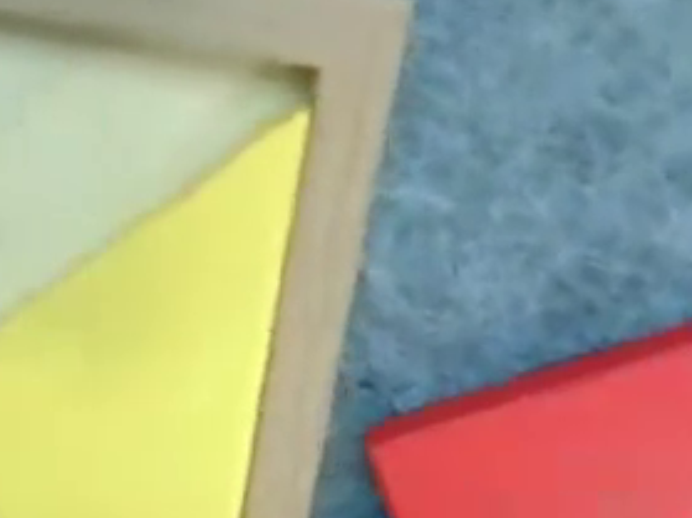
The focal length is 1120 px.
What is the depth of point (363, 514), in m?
0.170
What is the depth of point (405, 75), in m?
0.146
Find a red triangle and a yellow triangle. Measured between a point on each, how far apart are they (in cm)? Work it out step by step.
Red triangle: at (591, 484), depth ≈ 15.7 cm
Yellow triangle: at (120, 385), depth ≈ 15.3 cm
Difference in the image plane ≈ 6.7 cm
Depth difference = 15.7 - 15.3 = 0.4 cm
Straight-line distance = sqrt(difference in the image plane^2 + depth difference^2) = sqrt(6.7^2 + 0.4^2) = 6.7 cm
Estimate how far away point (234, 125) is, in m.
0.146
